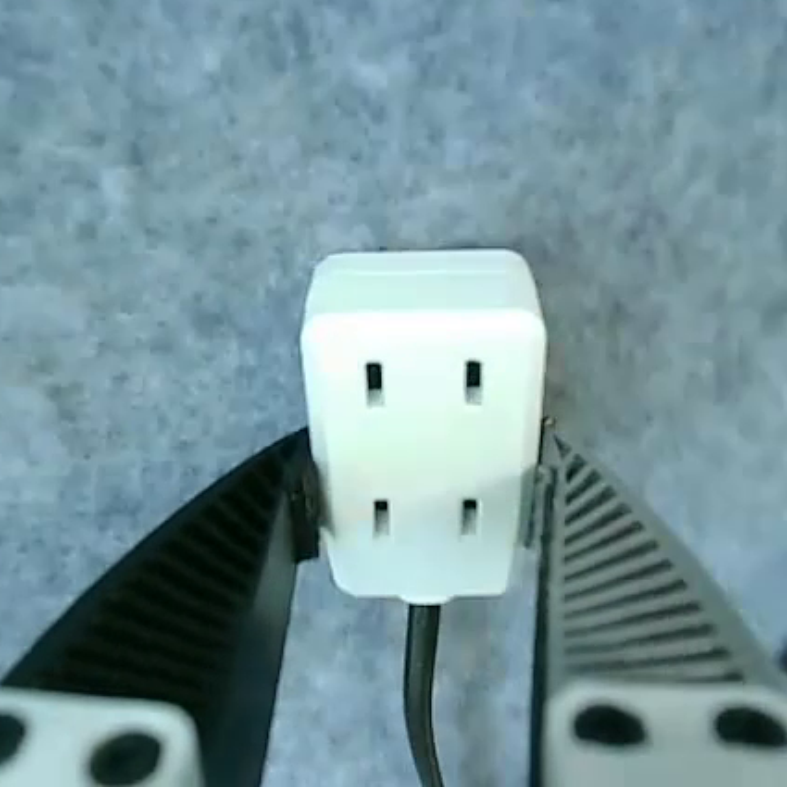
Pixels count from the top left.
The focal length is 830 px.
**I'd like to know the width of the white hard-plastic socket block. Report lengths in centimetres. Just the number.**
3.1

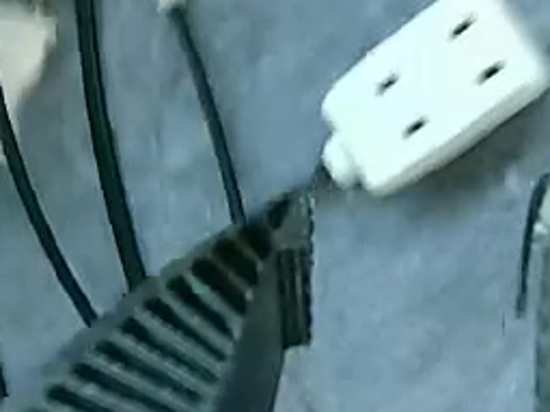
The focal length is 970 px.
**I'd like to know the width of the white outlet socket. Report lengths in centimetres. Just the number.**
3.2

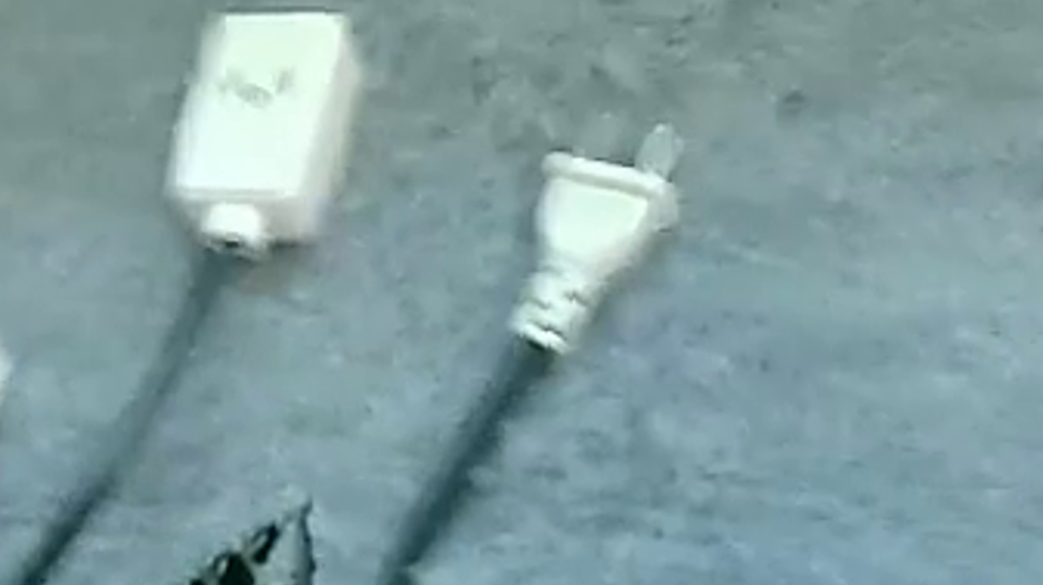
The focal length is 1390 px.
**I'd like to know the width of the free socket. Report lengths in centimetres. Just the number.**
3.5

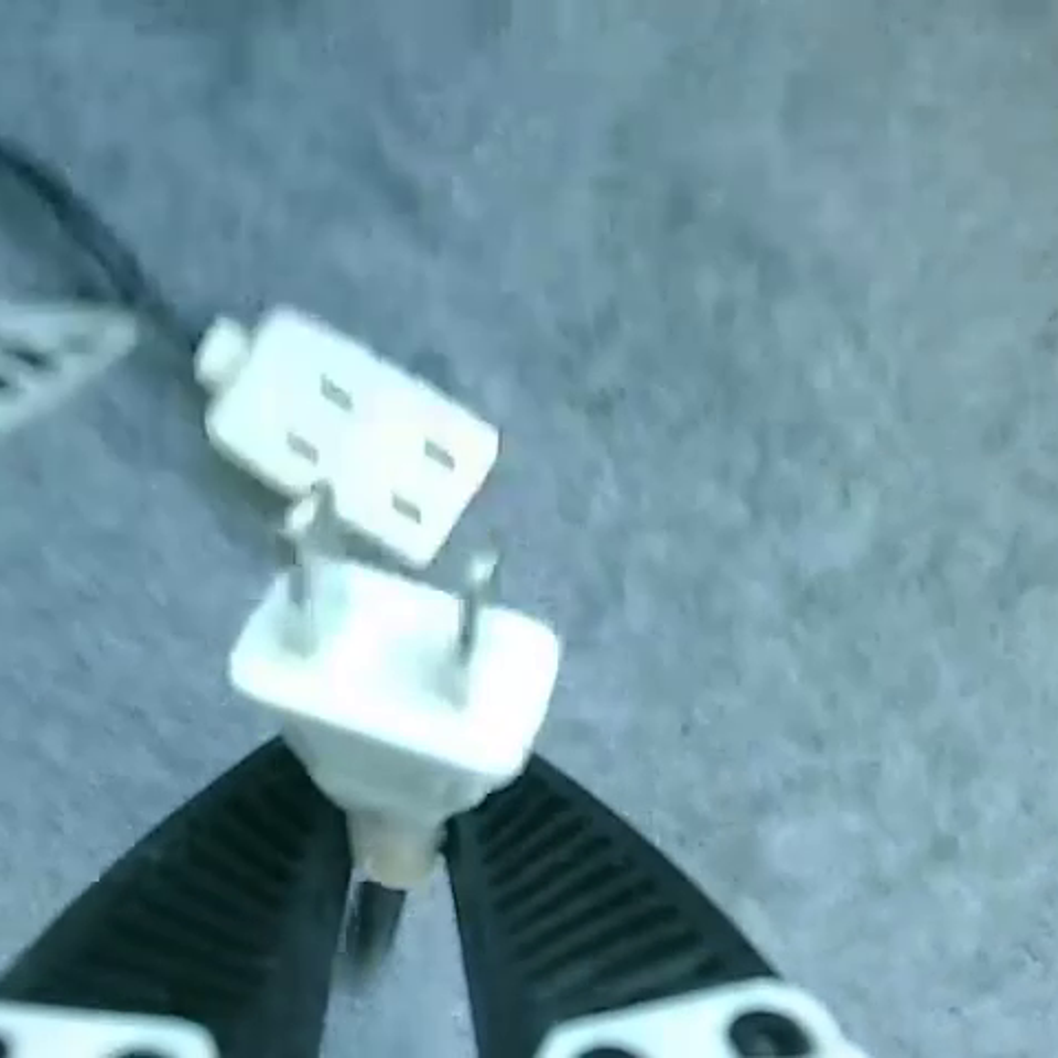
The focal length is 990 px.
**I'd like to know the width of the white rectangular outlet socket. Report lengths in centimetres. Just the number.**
3.1

